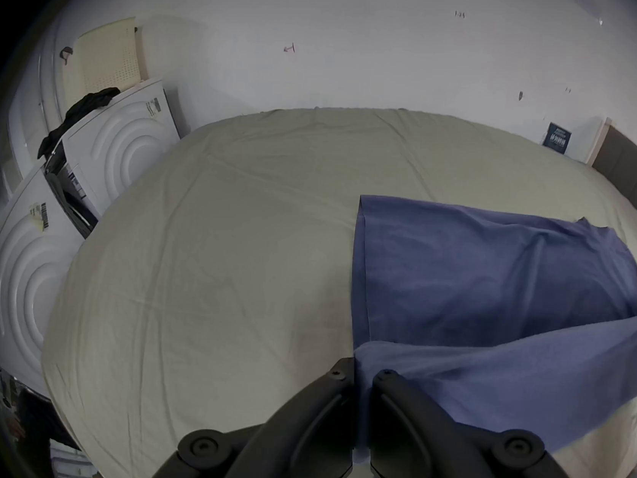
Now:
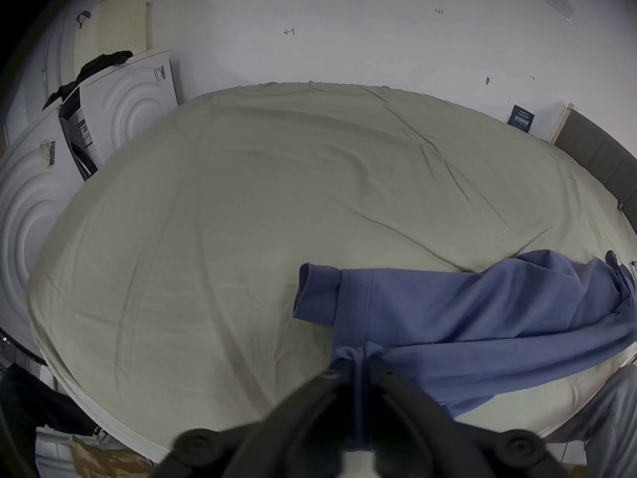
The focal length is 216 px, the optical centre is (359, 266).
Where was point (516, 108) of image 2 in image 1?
[552, 126]
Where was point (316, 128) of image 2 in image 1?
[295, 226]
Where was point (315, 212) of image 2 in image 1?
hidden
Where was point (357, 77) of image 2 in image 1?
[370, 98]
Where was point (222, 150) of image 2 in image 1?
[181, 267]
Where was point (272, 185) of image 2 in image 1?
[228, 369]
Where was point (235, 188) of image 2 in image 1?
[191, 364]
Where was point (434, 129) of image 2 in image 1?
[466, 197]
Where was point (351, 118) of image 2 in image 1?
[348, 192]
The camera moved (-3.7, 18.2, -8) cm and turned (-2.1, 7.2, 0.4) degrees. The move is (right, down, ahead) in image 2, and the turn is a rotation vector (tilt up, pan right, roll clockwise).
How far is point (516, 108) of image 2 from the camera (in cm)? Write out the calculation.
Match in image 1: (552, 126)
Lens distortion: too large to triangulate
Depth by eye: about 79.0 cm
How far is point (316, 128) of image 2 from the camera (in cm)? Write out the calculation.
Match in image 1: (295, 226)
Lens distortion: too large to triangulate
Depth by eye: about 32.5 cm
